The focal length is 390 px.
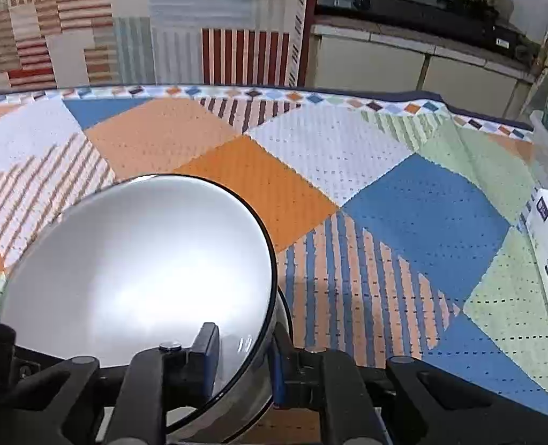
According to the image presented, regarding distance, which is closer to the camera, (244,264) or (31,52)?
(244,264)

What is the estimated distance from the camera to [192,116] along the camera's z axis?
0.391 metres

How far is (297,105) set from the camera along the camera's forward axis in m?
0.416

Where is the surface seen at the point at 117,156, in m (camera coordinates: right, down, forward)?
(-0.142, -0.062, 0.342)

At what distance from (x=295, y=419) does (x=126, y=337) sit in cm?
10.3

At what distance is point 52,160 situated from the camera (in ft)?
1.103

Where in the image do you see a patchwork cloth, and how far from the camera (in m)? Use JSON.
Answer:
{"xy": [383, 215], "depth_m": 0.309}

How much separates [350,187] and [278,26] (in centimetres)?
86.5

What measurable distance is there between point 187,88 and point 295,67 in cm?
76.2

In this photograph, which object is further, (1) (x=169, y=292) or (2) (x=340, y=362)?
(1) (x=169, y=292)

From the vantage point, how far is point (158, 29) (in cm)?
102.6

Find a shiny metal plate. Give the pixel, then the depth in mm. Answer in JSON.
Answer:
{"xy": [141, 278], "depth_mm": 163}

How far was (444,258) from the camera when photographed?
28.2 cm

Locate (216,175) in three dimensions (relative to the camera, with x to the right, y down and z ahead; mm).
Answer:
(-48, -39, 330)

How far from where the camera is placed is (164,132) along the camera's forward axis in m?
0.371

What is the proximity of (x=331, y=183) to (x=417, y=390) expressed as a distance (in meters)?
0.268

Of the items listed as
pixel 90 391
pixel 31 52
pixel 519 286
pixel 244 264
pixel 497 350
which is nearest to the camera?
pixel 90 391

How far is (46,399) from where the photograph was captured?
0.224 ft

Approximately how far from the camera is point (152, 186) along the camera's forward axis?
158 mm
